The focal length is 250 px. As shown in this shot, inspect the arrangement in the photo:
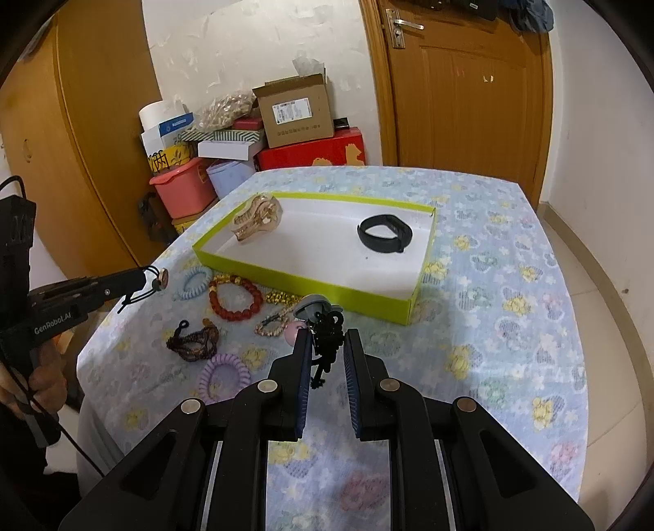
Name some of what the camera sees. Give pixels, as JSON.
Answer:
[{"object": "black knotted tie", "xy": [327, 339]}]

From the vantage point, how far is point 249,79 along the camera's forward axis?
77.1 cm

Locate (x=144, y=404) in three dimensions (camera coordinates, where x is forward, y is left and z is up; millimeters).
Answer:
(175, 177, -128)

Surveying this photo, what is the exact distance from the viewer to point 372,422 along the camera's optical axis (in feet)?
0.202

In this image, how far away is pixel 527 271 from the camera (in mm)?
214

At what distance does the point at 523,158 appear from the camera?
84.1cm

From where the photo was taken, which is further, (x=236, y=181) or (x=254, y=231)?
(x=236, y=181)

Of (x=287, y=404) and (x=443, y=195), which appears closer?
(x=287, y=404)

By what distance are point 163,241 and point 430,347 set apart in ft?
3.404

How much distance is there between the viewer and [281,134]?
2.621ft

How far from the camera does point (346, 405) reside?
0.164 metres

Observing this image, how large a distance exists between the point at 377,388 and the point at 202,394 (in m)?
0.173

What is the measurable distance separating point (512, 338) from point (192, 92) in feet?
4.262

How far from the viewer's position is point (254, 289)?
26.1 centimetres

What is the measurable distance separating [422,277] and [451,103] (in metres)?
0.954

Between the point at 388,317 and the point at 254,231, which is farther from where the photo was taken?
the point at 254,231

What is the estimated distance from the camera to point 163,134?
699 millimetres

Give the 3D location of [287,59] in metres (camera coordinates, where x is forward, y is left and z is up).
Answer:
(0.712, 0.144, 0.840)
